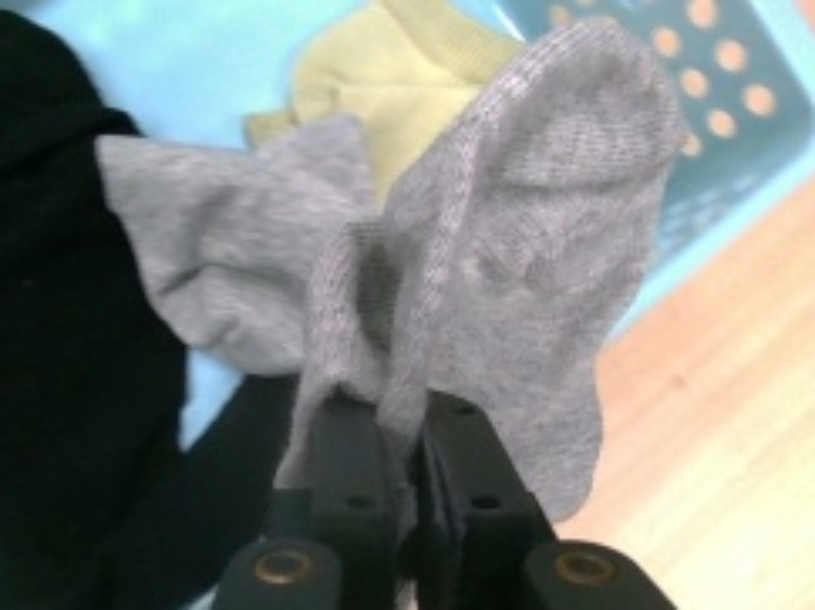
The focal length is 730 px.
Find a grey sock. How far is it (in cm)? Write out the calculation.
Pixel: (230, 214)
Edge pixels: (233, 153), (255, 371)
Size in the image = sqrt((255 - 233)^2 + (371 - 153)^2) = 219 px
True size ≈ 6.7 cm
Depth = focal length * true size / size in the image = 730 * 6.7 / 219 = 22.3 cm
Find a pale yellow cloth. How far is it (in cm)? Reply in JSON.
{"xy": [395, 69], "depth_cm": 25.8}
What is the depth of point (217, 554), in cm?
23.8
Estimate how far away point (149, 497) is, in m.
0.245
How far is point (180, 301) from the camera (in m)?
0.235
